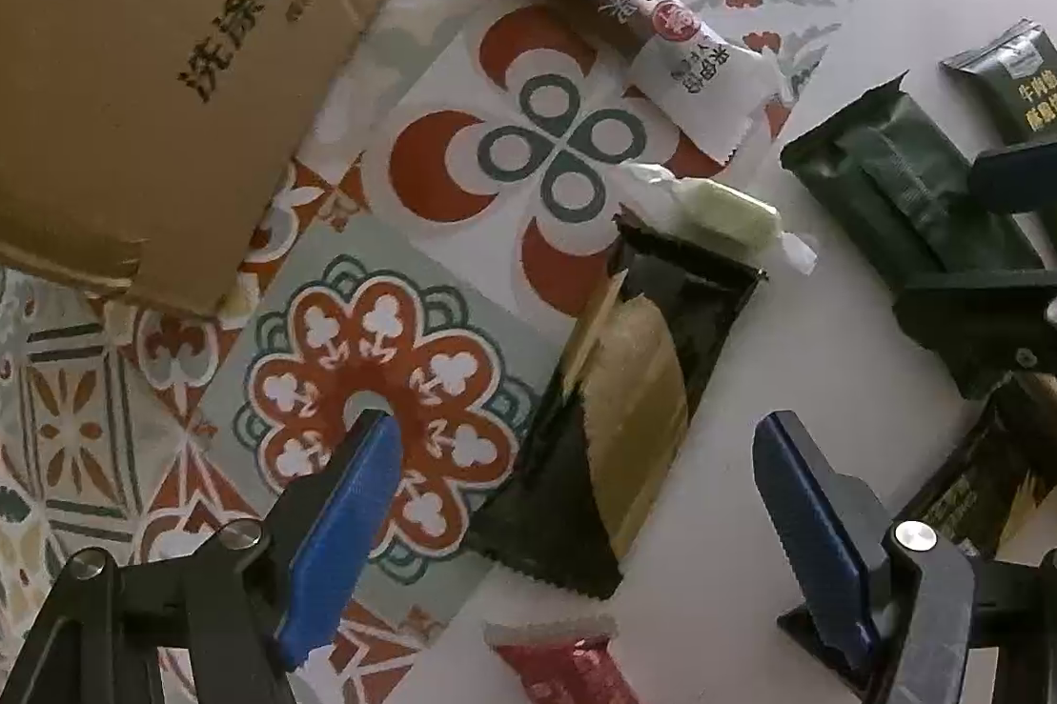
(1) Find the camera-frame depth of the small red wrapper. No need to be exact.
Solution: 112 millimetres
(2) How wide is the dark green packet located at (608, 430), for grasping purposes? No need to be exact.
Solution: 34 millimetres
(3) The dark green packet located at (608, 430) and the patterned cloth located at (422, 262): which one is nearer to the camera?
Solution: the dark green packet
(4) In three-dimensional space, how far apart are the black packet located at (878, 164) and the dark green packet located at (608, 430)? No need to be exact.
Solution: 98 millimetres
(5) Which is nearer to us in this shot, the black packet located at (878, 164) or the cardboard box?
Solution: the cardboard box
